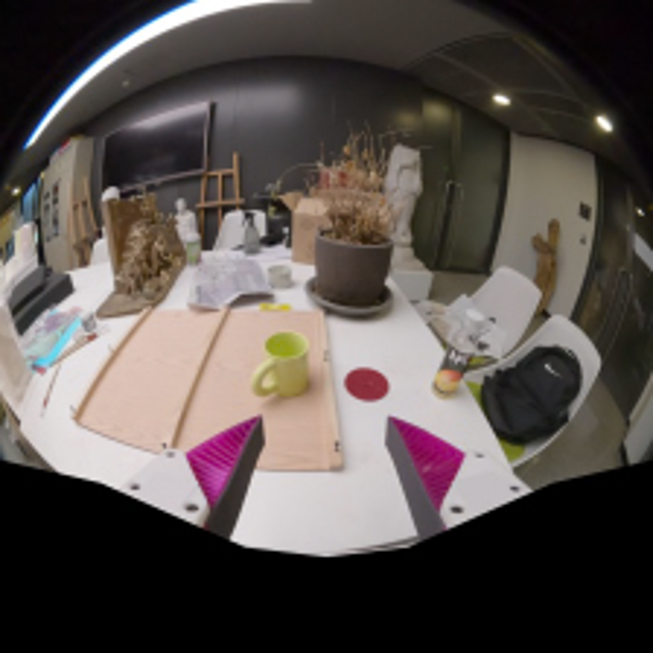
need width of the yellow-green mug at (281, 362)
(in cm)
7.3 cm

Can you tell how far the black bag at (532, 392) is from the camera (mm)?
635 mm

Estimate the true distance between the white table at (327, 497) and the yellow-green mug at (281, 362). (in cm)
22.0 cm

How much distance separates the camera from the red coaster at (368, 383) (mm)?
494 mm

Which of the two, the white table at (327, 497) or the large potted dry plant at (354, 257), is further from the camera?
The large potted dry plant

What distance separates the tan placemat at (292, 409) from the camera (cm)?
42.7 cm

